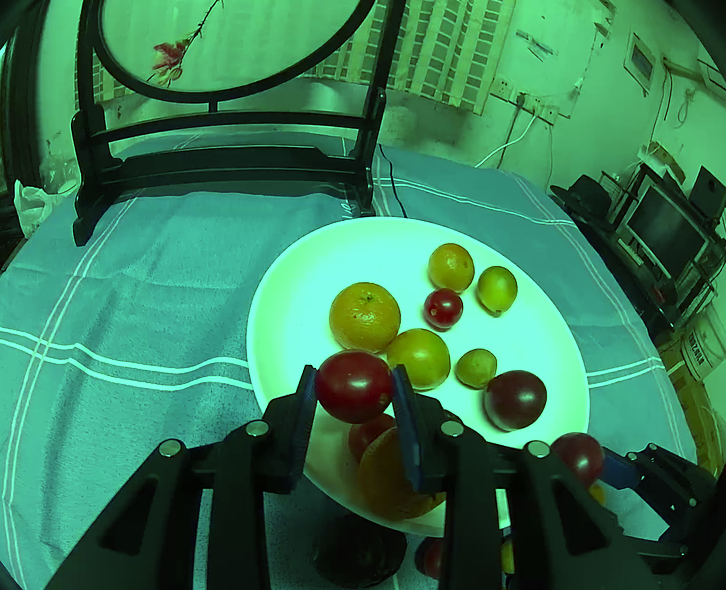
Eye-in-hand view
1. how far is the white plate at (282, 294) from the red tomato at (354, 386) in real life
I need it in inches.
about 4.1 inches
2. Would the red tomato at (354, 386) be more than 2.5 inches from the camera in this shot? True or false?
true
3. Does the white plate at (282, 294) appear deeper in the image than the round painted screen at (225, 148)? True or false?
false
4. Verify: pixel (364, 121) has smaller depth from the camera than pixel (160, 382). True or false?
false
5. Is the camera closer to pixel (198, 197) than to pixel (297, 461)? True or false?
false
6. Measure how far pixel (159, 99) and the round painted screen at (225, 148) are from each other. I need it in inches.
about 4.0 inches
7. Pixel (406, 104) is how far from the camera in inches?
about 33.0 inches
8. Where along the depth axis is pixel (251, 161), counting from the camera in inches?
about 10.9 inches
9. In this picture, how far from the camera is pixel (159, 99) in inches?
about 7.5 inches
